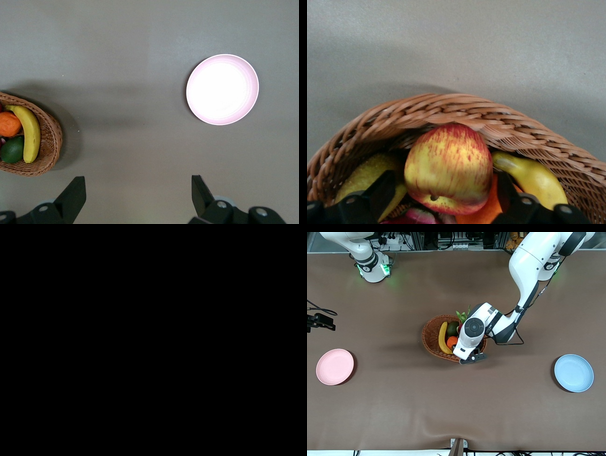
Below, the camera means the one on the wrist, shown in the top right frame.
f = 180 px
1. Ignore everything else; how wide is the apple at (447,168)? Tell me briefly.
2.5 inches
